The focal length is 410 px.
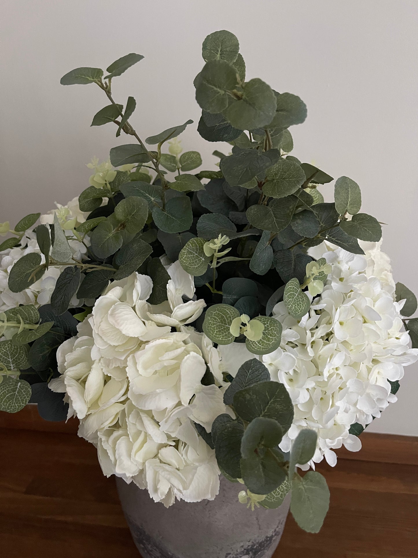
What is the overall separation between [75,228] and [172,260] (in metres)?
0.13

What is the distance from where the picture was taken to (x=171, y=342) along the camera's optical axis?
38cm

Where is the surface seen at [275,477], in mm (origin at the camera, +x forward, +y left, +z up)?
(311, -50, -149)

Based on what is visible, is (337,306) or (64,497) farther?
(64,497)

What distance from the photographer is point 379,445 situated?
36.3 inches

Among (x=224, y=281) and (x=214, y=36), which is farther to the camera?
(x=224, y=281)

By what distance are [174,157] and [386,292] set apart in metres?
0.32

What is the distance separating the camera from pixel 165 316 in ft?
1.31

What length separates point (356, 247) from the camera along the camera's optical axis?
432 mm

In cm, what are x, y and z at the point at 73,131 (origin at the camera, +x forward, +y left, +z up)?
(82, 27, 29)

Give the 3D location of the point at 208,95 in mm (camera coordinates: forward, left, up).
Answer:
(313, 0, 139)

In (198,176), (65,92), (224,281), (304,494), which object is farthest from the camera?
(65,92)

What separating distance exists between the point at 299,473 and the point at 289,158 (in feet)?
2.46

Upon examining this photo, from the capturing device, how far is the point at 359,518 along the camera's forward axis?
792 mm

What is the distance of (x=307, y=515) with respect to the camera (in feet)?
1.02

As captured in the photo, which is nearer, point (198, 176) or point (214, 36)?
point (214, 36)

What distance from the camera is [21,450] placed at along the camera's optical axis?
3.16 ft

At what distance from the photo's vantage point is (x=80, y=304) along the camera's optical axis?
48cm

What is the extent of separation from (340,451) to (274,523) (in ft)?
1.40

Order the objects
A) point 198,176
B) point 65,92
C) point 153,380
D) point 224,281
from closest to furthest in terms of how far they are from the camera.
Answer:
point 153,380
point 224,281
point 198,176
point 65,92

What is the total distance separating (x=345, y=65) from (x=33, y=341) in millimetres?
661

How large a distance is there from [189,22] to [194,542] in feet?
2.63

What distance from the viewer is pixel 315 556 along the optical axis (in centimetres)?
72
